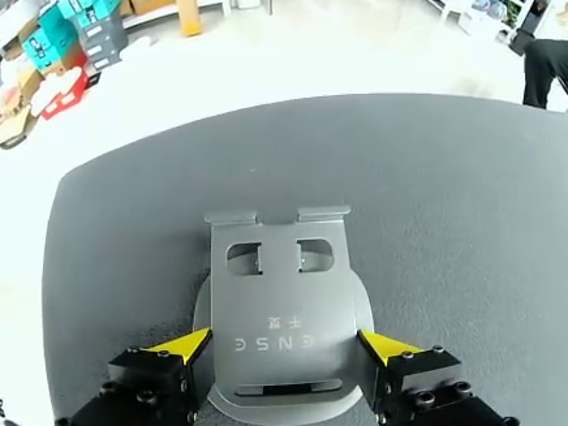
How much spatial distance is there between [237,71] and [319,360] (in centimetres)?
150.3

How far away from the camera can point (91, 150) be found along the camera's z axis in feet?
3.71

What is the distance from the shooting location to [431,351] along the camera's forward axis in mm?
73

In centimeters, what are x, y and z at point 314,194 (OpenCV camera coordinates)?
(1.7, -1.0, 15.0)

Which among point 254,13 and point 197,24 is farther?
point 254,13

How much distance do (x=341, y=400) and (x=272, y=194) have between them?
0.363 ft

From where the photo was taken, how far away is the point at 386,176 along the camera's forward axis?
0.510ft

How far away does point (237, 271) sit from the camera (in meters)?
0.12

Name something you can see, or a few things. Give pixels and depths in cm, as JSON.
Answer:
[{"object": "metal phone stand", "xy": [283, 304], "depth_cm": 10.5}]

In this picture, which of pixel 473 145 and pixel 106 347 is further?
pixel 473 145

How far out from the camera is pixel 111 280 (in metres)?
0.13

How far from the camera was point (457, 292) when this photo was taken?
12.6 centimetres

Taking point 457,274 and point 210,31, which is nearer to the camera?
point 457,274

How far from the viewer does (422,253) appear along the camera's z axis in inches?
5.34

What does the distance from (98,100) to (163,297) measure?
1.75 meters

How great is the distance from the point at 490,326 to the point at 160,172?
0.22 m

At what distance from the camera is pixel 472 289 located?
126 mm

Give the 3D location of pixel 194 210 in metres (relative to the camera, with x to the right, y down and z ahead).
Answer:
(-0.049, -0.002, 0.146)
